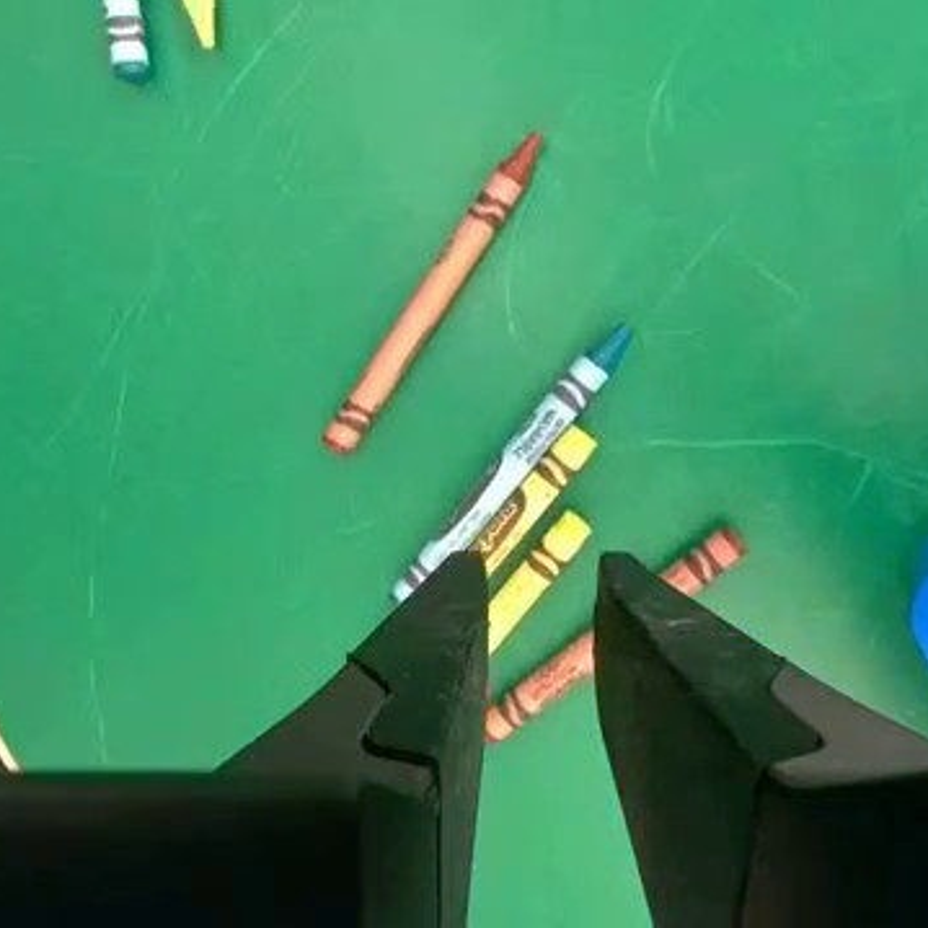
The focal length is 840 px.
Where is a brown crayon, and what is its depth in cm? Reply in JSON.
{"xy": [507, 187], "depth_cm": 19.7}
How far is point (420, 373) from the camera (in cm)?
21.3
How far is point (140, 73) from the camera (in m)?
0.21
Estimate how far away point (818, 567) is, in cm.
19.9
